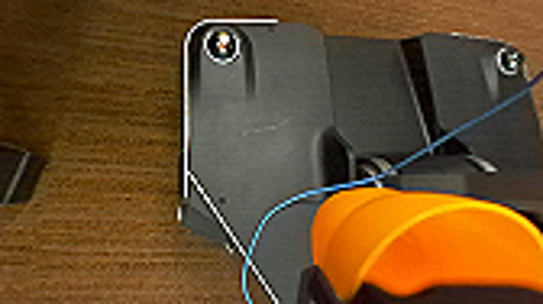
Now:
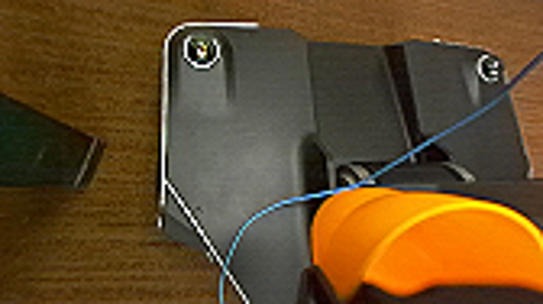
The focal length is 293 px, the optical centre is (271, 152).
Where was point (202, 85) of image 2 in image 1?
[222, 80]
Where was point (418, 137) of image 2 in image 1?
[437, 131]
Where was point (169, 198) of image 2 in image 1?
[192, 189]
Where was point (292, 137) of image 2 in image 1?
[311, 131]
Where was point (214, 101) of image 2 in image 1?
[235, 96]
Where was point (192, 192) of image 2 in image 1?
[214, 183]
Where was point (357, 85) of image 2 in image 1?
[374, 79]
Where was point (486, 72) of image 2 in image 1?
[505, 65]
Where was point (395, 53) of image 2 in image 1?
[412, 47]
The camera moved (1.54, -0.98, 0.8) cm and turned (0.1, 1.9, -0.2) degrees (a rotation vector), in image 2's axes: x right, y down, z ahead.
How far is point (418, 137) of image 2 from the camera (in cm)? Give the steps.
Same point in image 1: (437, 131)
Lens distortion: small
With the camera's turn undone = (437, 131) rotated by (-0.1, -1.9, 0.2) degrees = (424, 132)
Parallax in x = 424 - 418 = 6 px, too small to triangulate
Estimated depth ≈ 51.6 cm
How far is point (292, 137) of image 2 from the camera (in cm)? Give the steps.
Same point in image 1: (311, 131)
Lens distortion: small
With the camera's turn undone = (311, 131) rotated by (-0.1, -1.9, 0.2) degrees = (301, 132)
Parallax in x = 301 - 292 = 9 px, too small to triangulate
Estimated depth ≈ 44.2 cm
